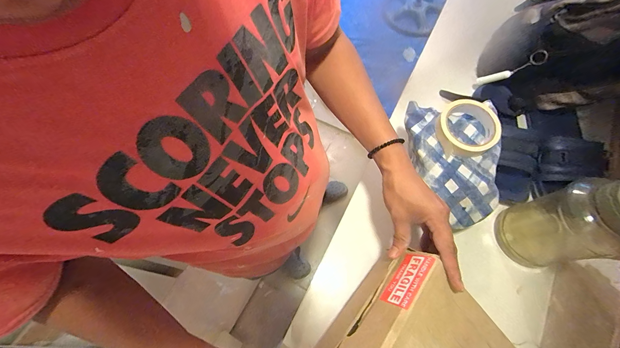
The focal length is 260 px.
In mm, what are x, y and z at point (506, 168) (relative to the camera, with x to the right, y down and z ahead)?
(382, -11, 510)

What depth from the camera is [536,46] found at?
1.736ft

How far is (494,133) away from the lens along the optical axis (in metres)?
0.438

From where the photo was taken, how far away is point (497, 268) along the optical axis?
1.592ft

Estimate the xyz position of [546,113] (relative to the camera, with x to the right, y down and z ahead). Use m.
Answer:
(0.527, -0.136, 0.586)

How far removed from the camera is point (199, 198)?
0.247 meters

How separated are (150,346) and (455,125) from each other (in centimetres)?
55.8

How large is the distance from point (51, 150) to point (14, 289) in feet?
0.590

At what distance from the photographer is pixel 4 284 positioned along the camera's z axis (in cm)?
22.7

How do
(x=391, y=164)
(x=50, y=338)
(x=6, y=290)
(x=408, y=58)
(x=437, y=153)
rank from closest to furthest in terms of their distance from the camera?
(x=6, y=290)
(x=391, y=164)
(x=437, y=153)
(x=50, y=338)
(x=408, y=58)

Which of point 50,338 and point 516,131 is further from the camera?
point 50,338

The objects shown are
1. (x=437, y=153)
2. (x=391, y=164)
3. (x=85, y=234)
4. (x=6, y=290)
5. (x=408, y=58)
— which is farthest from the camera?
(x=408, y=58)

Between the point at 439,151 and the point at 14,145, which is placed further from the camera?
the point at 439,151

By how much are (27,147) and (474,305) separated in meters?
0.466

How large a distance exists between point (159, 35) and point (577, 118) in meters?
0.790

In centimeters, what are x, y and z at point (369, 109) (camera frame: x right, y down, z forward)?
(9.0, -9.9, 40.0)

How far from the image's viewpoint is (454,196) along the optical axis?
1.433ft

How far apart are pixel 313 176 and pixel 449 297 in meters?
0.231

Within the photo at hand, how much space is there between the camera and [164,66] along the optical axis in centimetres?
17.6

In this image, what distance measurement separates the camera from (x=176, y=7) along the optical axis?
169 millimetres

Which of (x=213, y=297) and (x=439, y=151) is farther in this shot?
(x=213, y=297)

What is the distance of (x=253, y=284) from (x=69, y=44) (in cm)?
137.9

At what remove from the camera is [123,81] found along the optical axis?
165mm
